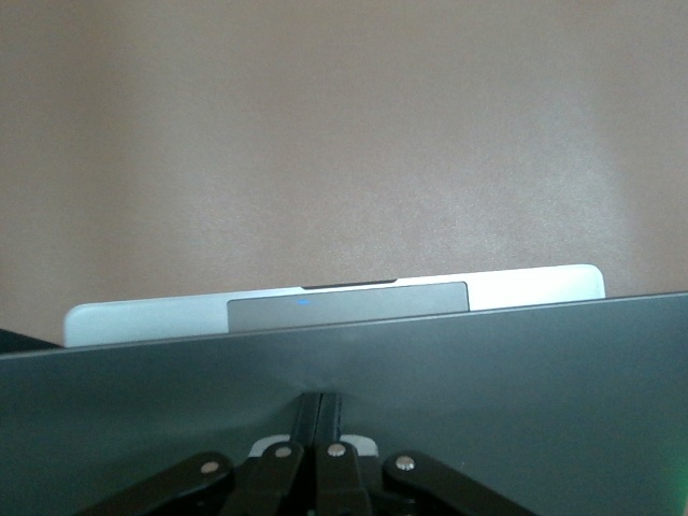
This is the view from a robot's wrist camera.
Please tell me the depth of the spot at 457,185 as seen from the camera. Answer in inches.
9.9
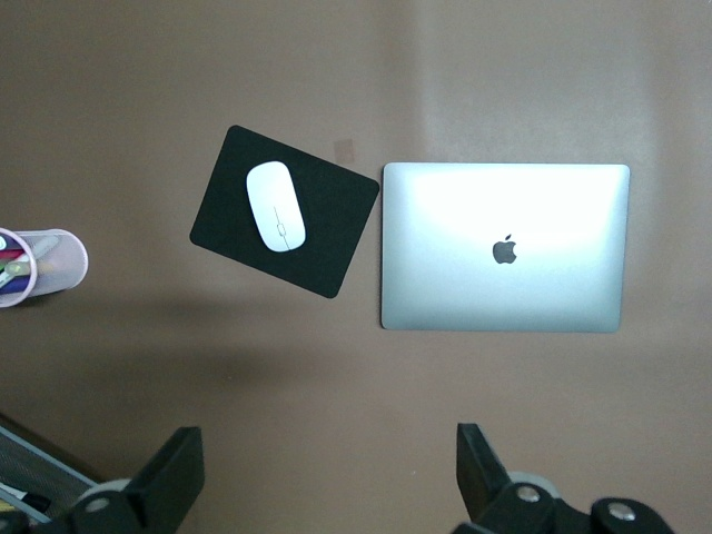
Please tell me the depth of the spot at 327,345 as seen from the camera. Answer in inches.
22.5
